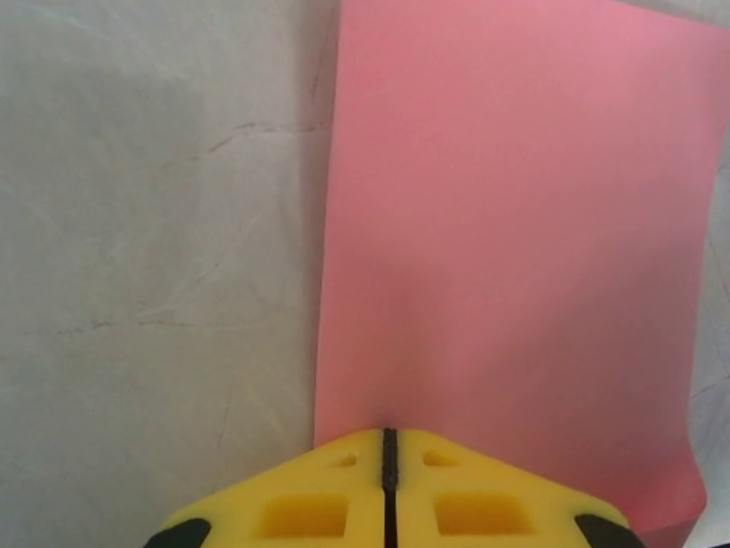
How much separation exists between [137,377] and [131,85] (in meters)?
0.04

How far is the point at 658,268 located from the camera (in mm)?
117

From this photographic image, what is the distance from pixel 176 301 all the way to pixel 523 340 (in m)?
0.06

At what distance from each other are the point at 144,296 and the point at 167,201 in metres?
0.01

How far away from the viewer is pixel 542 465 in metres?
0.11

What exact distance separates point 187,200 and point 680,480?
13.7 cm

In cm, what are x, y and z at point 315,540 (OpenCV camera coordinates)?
(-0.5, 2.9, 6.1)

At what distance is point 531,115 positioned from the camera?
0.306 ft

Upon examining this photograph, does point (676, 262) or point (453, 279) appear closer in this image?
point (453, 279)

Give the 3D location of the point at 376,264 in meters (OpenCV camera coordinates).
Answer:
(0.002, -0.002, 0.087)

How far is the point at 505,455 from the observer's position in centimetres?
10.8

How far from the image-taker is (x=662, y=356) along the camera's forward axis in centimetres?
12.4

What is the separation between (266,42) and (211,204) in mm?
24

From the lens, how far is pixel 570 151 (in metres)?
0.10

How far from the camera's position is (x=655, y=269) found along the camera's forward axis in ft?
0.38

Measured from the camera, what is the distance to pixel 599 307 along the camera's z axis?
11.1 centimetres

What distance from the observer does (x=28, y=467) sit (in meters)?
0.07

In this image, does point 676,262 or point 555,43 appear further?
point 676,262

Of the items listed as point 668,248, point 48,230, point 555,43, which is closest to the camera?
point 48,230

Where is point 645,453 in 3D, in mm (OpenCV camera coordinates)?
(67, 43, 128)

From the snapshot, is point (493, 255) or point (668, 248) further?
point (668, 248)

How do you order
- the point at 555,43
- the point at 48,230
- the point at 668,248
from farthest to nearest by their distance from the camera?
1. the point at 668,248
2. the point at 555,43
3. the point at 48,230

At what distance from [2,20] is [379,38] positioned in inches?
1.87
